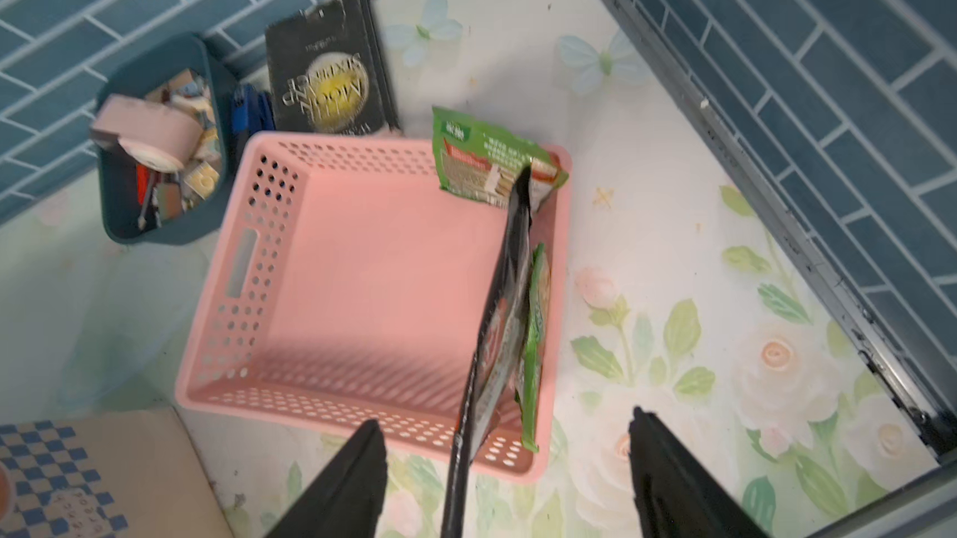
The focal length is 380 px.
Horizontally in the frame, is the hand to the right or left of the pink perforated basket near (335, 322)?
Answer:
right
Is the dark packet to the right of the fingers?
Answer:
no
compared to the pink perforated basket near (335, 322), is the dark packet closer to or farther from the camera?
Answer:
closer
